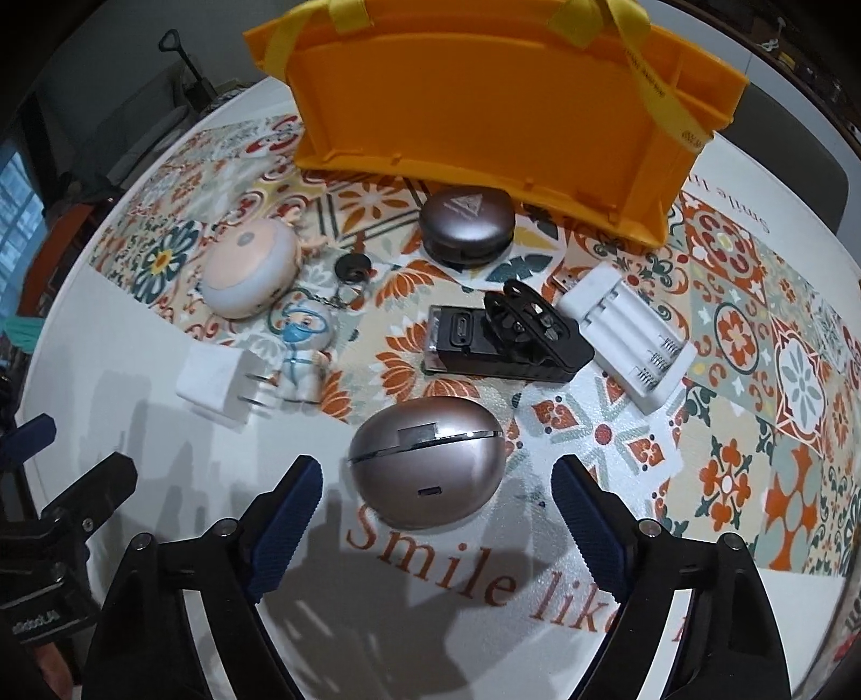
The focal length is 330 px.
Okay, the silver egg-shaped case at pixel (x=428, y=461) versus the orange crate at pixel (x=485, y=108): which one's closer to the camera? The nearer one is the silver egg-shaped case.
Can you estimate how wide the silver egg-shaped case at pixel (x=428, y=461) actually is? Something like 61 mm.
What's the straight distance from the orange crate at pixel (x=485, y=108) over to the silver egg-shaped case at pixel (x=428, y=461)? They're about 184 mm apart.
